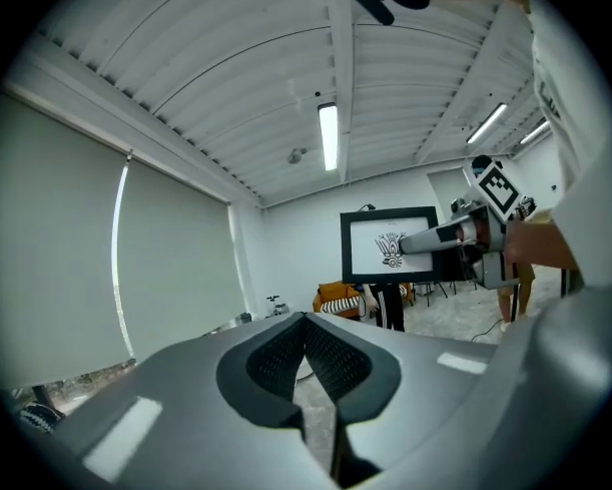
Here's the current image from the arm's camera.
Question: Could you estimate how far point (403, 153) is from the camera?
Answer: 2.67 m

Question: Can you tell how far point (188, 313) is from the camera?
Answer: 1.30 m

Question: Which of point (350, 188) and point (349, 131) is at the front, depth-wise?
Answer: point (349, 131)

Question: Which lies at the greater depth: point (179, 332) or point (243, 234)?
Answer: point (243, 234)

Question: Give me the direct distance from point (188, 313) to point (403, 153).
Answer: 4.58 m

